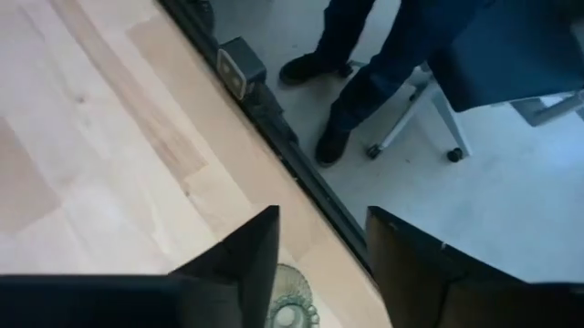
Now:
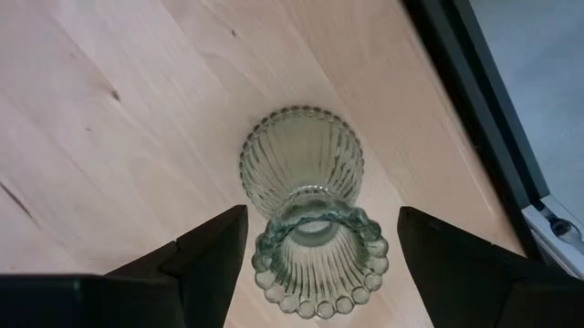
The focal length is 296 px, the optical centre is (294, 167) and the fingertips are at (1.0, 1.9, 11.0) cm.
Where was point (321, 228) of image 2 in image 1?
[290, 323]
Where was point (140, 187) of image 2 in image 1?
out of view
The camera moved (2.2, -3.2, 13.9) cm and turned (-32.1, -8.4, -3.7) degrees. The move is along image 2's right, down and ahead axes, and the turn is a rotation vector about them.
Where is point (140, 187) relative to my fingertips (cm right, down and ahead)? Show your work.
In image 1: out of view, so can't triangulate
Estimated depth ~ 17.2 cm
Right of the camera = (x - centre x) * depth / focal length = (140 - 294) * 17.2 / 296 = -8.9 cm
Down from the camera = (y - centre y) * depth / focal length = (187 - 167) * 17.2 / 296 = 1.2 cm
Offset = (right, down, depth) - fingertips = (-8.9, 1.2, 17.2) - (1.0, 1.9, 11.0) = (-9.9, -0.7, 6.2) cm
Between the fingers? no
